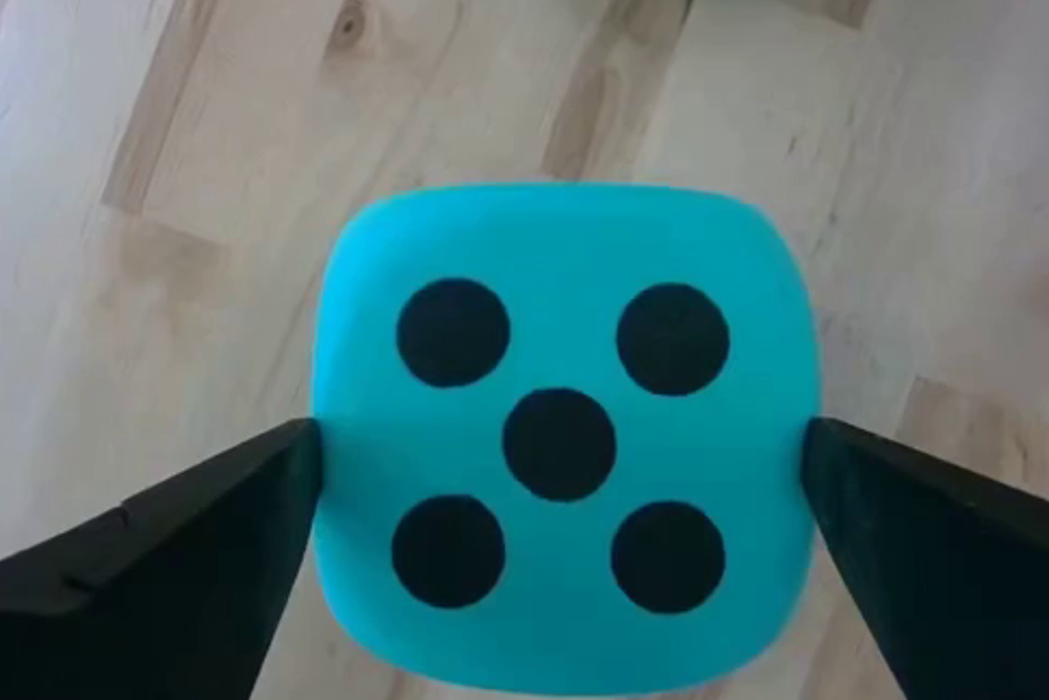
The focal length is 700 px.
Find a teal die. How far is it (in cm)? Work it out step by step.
Pixel: (562, 436)
Edge pixels: (324, 439), (800, 439)
Apparent span = 800 - 324 = 476 px
True span ≈ 7.2 cm
Depth = focal length * true span / apparent span = 700 * 7.2 / 476 = 10.6 cm
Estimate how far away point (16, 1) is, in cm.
19.0
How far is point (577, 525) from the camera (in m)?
0.104
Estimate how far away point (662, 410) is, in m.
0.104
